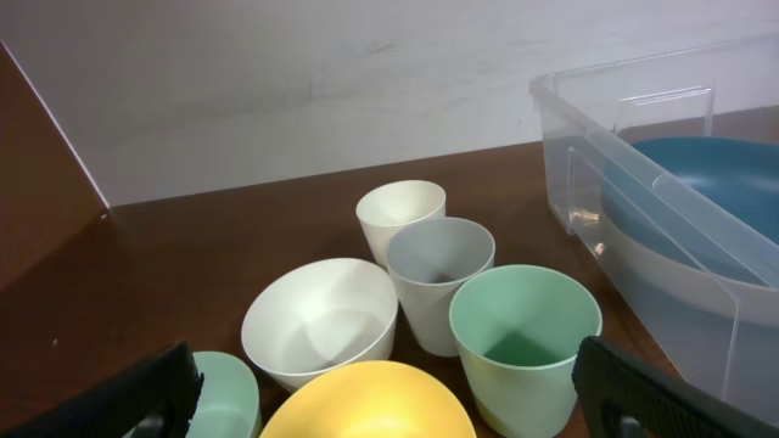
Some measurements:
Question: Answer up or down. In the frame, which way is the blue bowl at (728, 168) from the mint cup at (523, 310)?
Answer: up

Question: What horizontal direction, left or right, takes the yellow bowl at (377, 399) to the mint cup at (523, 310) in this picture?
Answer: right

Question: Which sideways move, left or right, gets the gripper away from the white bowl at (320, 318)?
Answer: right

Question: To get to the blue bowl at (728, 168) in this view, which way must the yellow bowl at (377, 399) slide, left or right?
Answer: right

